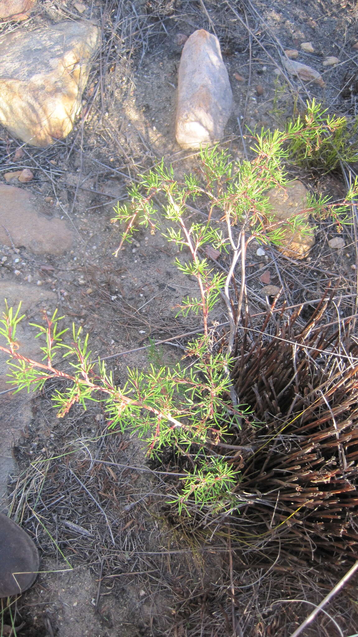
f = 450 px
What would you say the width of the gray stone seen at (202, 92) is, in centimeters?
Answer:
9.1 cm wide.
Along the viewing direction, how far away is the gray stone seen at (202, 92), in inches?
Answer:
The depth is 29.4 in.
